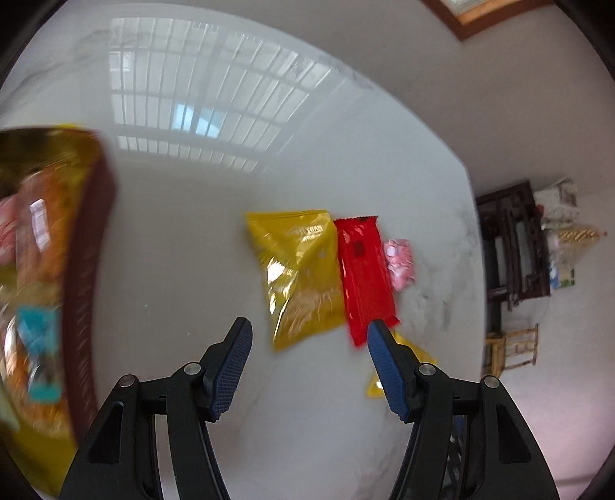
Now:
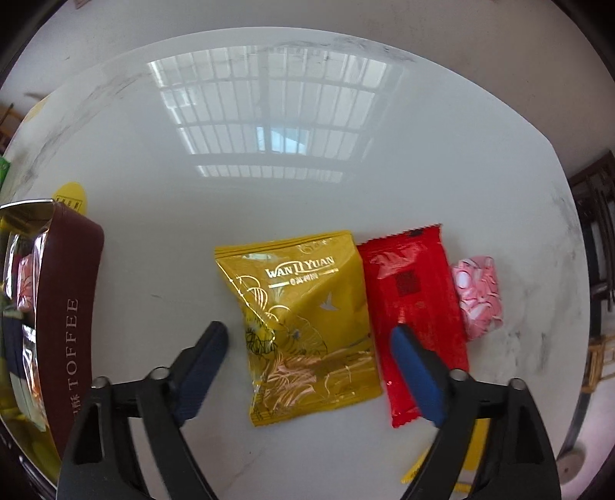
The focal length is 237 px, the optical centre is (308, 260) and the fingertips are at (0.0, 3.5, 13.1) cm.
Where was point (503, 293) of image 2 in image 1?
[415, 264]
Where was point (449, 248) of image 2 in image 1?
[381, 231]
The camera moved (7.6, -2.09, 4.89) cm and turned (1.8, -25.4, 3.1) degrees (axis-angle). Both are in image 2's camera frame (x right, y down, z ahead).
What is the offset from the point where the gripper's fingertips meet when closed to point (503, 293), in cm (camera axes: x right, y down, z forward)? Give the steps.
Match in image 1: (415, 264)
Lens distortion: too large to triangulate
Estimated depth ≈ 13.8 cm
Right of the camera ≈ 15.4 cm
Down from the camera ≈ 2.6 cm
Offset = (right, down, depth) - fingertips = (15.4, 2.6, 13.8) - (0.0, 3.5, 13.1) = (15.4, -0.9, 0.7) cm
Would the fingertips close on that exact spot? no
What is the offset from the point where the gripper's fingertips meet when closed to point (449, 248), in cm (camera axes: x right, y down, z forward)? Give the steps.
Match in image 1: (381, 231)
Lens distortion: too large to triangulate
Estimated depth ≈ 14.1 cm
Right of the camera ≈ 9.7 cm
Down from the camera ≈ -0.8 cm
Offset = (right, down, depth) - fingertips = (9.7, -0.8, 14.1) - (0.0, 3.5, 13.1) = (9.7, -4.3, 1.0) cm
Would the fingertips close on that exact spot? no
